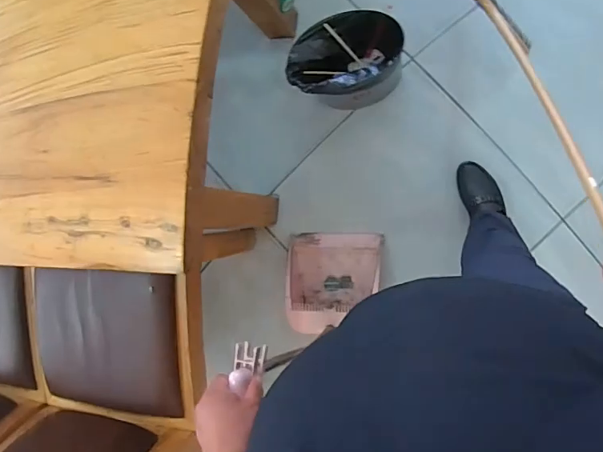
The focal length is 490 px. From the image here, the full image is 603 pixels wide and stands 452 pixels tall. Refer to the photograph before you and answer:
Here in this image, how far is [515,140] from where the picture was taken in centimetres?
123.9

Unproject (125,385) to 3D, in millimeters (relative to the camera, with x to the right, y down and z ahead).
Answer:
(-398, 319, 981)

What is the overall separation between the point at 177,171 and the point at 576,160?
1.826 ft

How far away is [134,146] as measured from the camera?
637 mm

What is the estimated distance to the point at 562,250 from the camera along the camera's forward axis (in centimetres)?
113.0

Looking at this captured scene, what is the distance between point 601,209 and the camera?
1.865ft

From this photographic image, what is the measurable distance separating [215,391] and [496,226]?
79.9cm

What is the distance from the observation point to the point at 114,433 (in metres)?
0.935

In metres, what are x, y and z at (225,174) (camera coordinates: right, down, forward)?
(-0.226, -0.151, 1.422)

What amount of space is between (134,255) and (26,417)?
70.8cm

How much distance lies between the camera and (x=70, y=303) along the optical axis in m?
1.029

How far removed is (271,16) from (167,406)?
0.945 m

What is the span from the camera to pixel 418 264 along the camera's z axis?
129.5cm

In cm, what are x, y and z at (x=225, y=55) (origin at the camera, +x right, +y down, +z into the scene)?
(-24.0, -48.3, 134.1)

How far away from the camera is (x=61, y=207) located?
676 millimetres

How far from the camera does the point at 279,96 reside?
1349 mm
